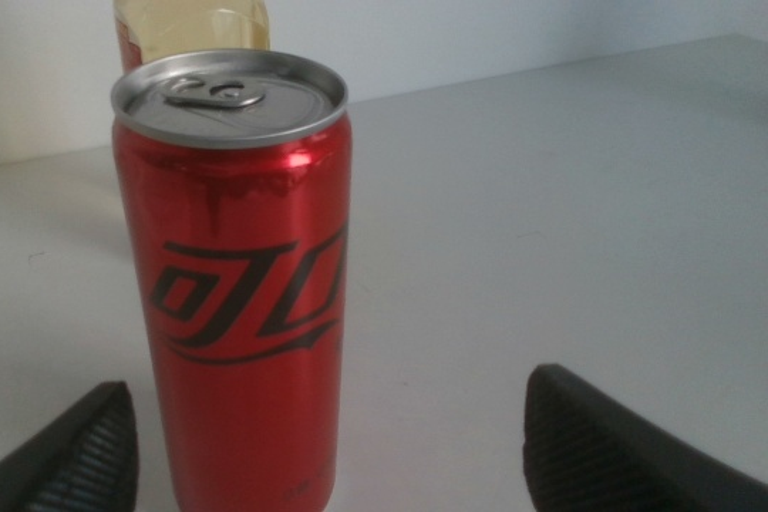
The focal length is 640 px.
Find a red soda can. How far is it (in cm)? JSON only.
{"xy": [232, 127], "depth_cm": 13.1}
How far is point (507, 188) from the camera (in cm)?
43.0
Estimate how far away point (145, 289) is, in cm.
15.9
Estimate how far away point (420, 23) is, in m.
0.49
